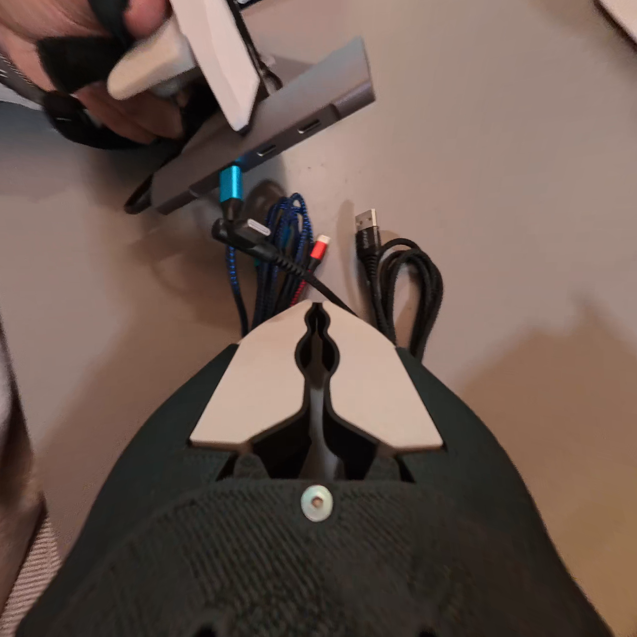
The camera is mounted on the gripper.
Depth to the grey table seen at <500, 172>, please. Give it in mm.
182 mm
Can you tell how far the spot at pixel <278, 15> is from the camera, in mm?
210 mm
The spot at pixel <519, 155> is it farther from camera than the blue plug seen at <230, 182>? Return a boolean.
True
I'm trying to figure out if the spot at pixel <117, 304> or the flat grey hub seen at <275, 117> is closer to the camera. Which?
The flat grey hub seen at <275, 117>
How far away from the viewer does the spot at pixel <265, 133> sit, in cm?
9.8 cm
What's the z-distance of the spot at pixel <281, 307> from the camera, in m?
0.157 m
